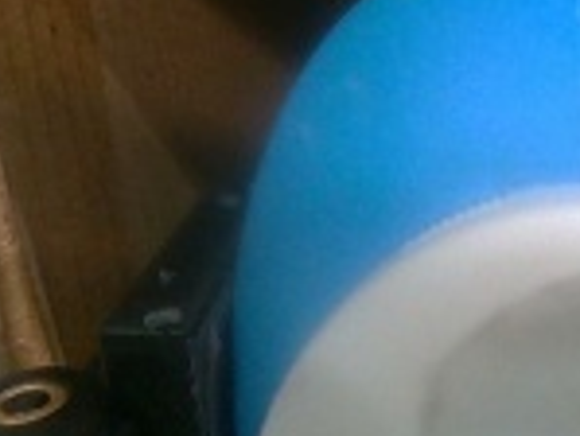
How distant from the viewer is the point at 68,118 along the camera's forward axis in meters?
0.091

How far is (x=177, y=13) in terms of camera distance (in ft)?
0.396

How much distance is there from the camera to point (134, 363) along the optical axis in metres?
0.075

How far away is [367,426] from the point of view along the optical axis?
5.8 centimetres

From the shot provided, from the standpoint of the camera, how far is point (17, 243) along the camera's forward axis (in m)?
0.080

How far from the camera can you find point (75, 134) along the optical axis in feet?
0.304

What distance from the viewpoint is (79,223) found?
0.081m

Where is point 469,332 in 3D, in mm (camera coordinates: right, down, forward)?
(12, 8, 56)

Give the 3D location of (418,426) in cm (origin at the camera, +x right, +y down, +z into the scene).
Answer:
(0.9, 1.4, 5.6)

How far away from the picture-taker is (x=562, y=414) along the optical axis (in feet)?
0.178

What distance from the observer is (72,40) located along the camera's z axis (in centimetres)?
9.3

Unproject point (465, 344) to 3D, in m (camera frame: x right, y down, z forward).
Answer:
(0.012, 0.009, 0.056)
